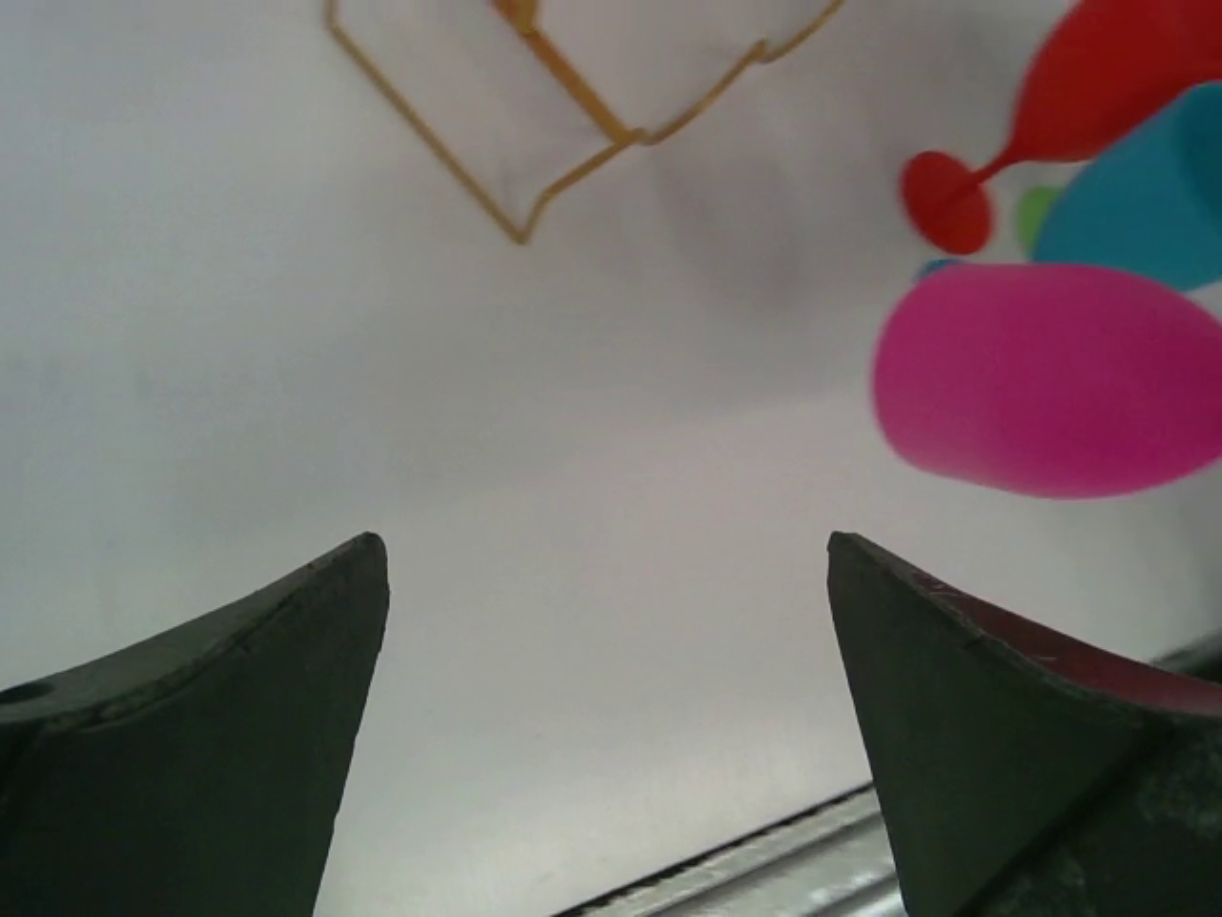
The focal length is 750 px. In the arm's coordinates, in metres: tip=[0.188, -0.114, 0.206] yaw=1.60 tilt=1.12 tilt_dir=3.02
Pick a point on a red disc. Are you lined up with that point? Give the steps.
Red disc: at (948, 205)
Going straight down, the gripper lands at: (482, 598)
Gap right in the picture ≈ 0.290 m
Gap up in the picture ≈ 0.252 m
Picture right, in the arm's axes = (cos(yaw), sin(yaw)) = (cos(1.60), sin(1.60)) = (-0.029, 1.000)
Picture up, in the arm's axes = (-sin(yaw), cos(yaw)) = (-1.000, -0.029)
Move = gap right * picture right + gap up * picture up = 0.290 * (-0.029, 1.000) + 0.252 * (-1.000, -0.029) = (-0.260, 0.283) m
New position = tip + move = (0.188, -0.114) + (-0.260, 0.283) = (-0.072, 0.169) m
Distance to move = sqrt((-0.260)^2 + 0.283^2) = 0.384 m
Lined up (within 0.02 m)? 0.384 >= 0.02, so no
